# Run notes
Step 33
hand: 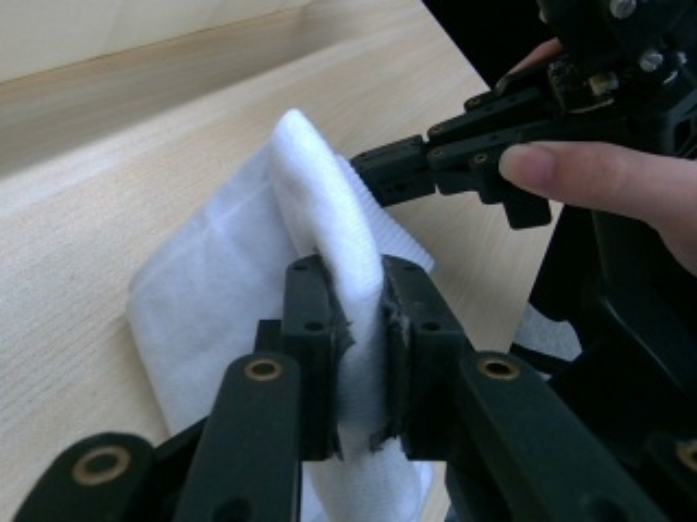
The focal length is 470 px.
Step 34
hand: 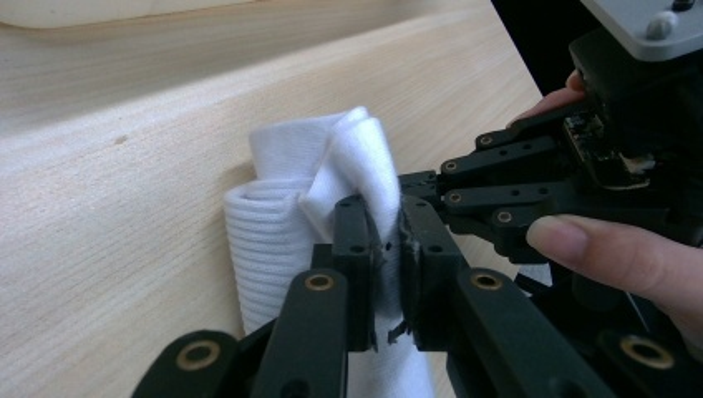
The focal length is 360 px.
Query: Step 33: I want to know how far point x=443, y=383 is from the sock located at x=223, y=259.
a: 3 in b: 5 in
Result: a
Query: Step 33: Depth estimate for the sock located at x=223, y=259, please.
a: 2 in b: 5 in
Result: b
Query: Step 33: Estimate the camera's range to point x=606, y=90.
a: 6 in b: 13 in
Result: a
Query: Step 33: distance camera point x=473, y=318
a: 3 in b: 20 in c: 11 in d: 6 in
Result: c
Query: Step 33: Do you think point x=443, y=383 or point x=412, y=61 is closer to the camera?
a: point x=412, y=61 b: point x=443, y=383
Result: b
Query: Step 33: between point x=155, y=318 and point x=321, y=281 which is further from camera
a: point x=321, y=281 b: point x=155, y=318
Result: b
